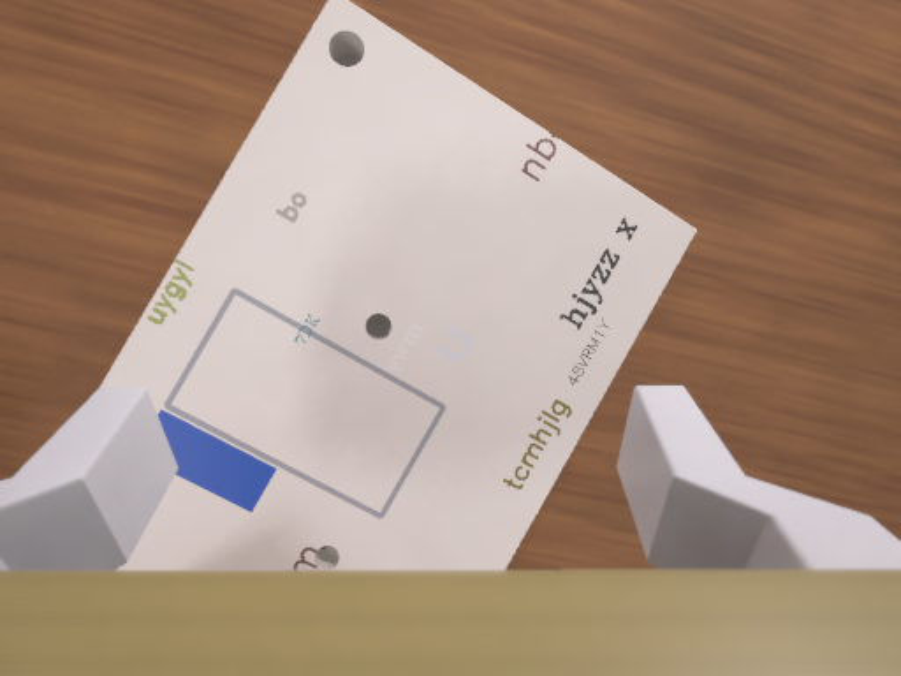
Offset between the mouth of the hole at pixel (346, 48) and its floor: 1.5 centimetres
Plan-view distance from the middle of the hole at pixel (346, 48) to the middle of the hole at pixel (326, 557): 14.4 centimetres
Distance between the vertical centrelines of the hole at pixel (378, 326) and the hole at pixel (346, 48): 7.8 centimetres
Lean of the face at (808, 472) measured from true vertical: 90°
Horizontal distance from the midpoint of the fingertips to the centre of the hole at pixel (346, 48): 9.7 centimetres
